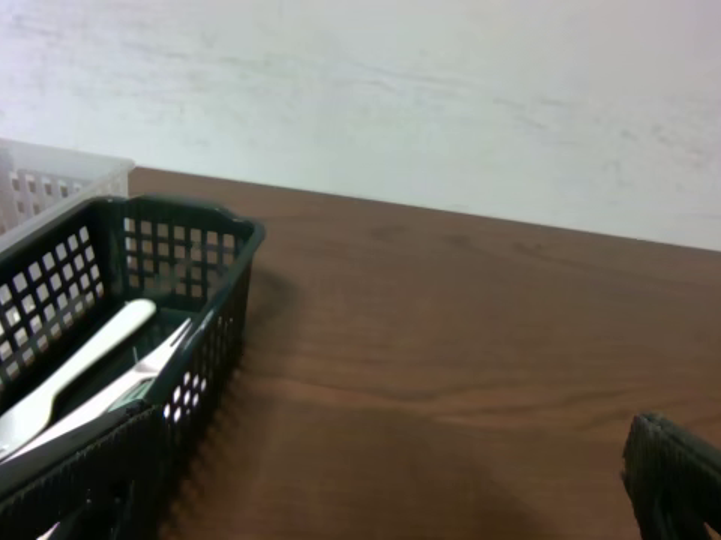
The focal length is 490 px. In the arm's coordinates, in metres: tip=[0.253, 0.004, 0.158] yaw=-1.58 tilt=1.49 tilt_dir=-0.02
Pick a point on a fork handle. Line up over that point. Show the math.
Fork handle: at (137, 309)
Going straight down, the gripper lands: below the image
Offset right in the image ≈ -0.177 m
Offset up in the image ≈ 0.230 m
Image right, in the arm's axes = (cos(yaw), sin(yaw)) = (cos(-1.58), sin(-1.58)) = (-0.009, -1.000)
Image up, in the arm's axes = (-sin(yaw), cos(yaw)) = (1.000, -0.009)
Move = offset right · image right + offset up · image up = -0.177 · (-0.009, -1.000) + 0.230 · (1.000, -0.009) = (0.232, 0.175) m
Target = tip + move = (0.253, 0.004) + (0.232, 0.175) = (0.485, 0.179) m
Length of the move = √(0.232² + 0.175²) = 0.291 m
Lined up to begin with (within 0.02 m)? 0.291 ≥ 0.02, so no
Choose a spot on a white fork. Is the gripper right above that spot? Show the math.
White fork: at (24, 420)
Going straight down, the gripper lands: below the image
Offset right in the image ≈ -0.192 m
Offset up in the image ≈ 0.125 m
Image right, in the arm's axes = (cos(yaw), sin(yaw)) = (cos(-1.58), sin(-1.58)) = (-0.009, -1.000)
Image up, in the arm's axes = (-sin(yaw), cos(yaw)) = (1.000, -0.009)
Move = offset right · image right + offset up · image up = -0.192 · (-0.009, -1.000) + 0.125 · (1.000, -0.009) = (0.127, 0.191) m
Target = tip + move = (0.253, 0.004) + (0.127, 0.191) = (0.380, 0.195) m
Length of the move = √(0.127² + 0.191²) = 0.229 m
Lined up (within 0.02 m)? 0.229 ≥ 0.02, so no
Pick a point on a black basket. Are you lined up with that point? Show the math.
Black basket: at (158, 248)
Going straight down, the gripper lands: below the image
Offset right in the image ≈ -0.167 m
Offset up in the image ≈ 0.257 m
Image right, in the arm's axes = (cos(yaw), sin(yaw)) = (cos(-1.58), sin(-1.58)) = (-0.009, -1.000)
Image up, in the arm's axes = (-sin(yaw), cos(yaw)) = (1.000, -0.009)
Move = offset right · image right + offset up · image up = -0.167 · (-0.009, -1.000) + 0.257 · (1.000, -0.009) = (0.259, 0.165) m
Target = tip + move = (0.253, 0.004) + (0.259, 0.165) = (0.512, 0.169) m
Length of the move = √(0.259² + 0.165²) = 0.307 m
Lined up (within 0.02 m)? 0.307 ≥ 0.02, so no
